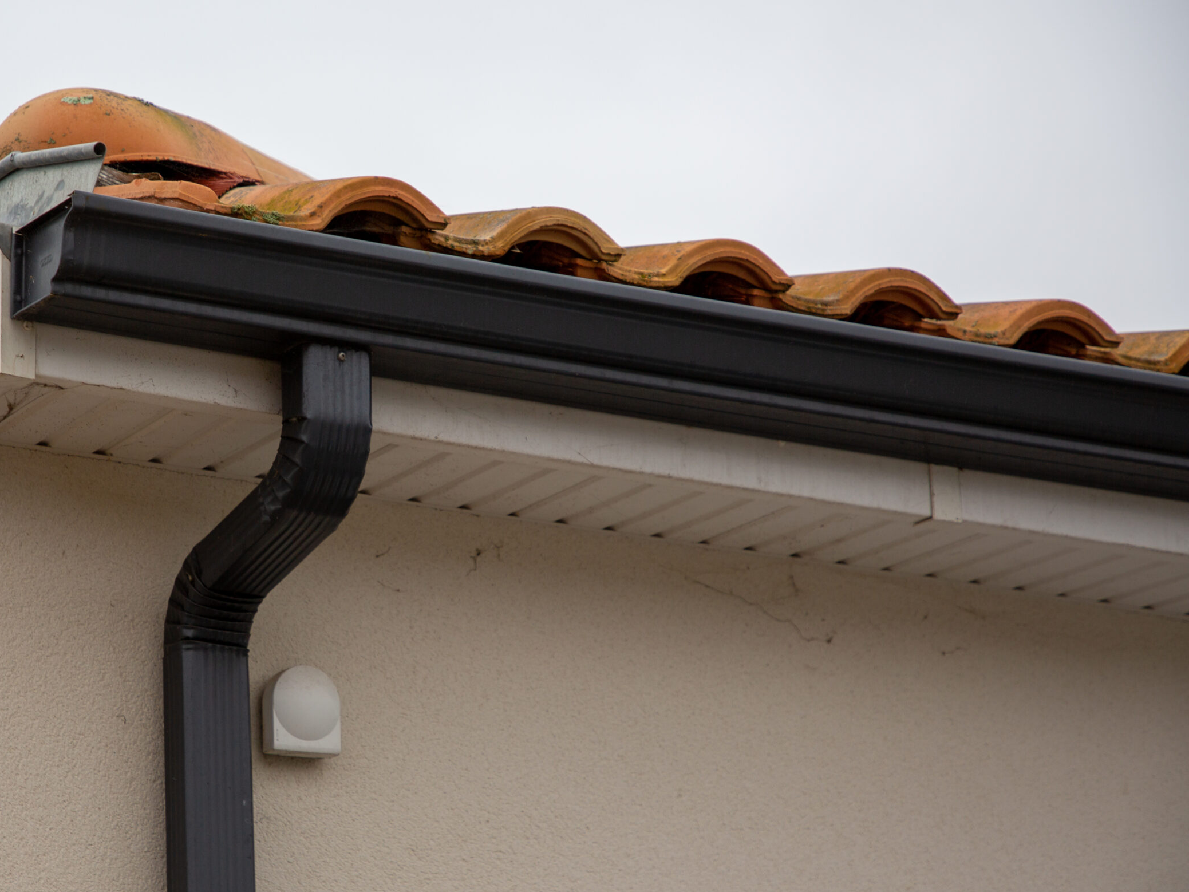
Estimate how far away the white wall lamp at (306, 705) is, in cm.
591.4
